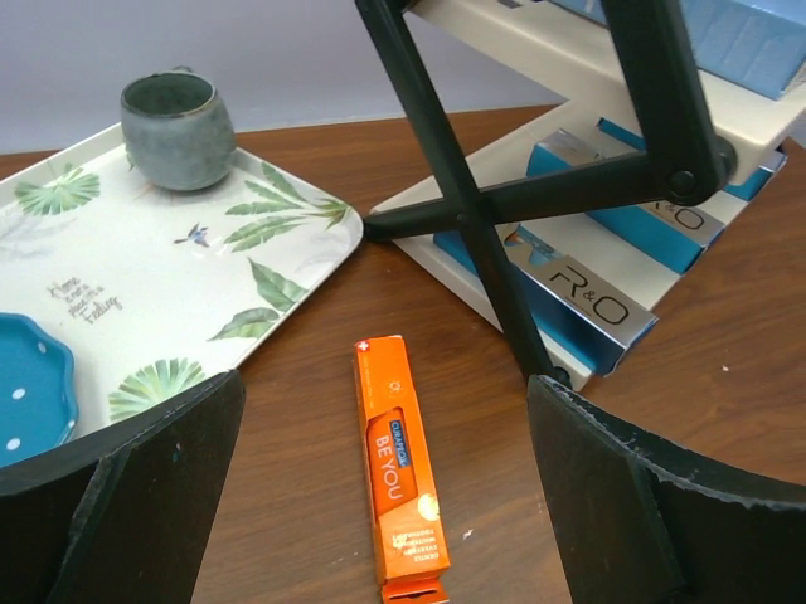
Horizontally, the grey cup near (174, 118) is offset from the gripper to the left.
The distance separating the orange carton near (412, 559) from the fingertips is 0.179 metres.
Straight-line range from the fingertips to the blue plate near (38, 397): 0.302 metres.
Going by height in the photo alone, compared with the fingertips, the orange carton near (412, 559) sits lower.
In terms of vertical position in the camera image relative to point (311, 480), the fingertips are further up.
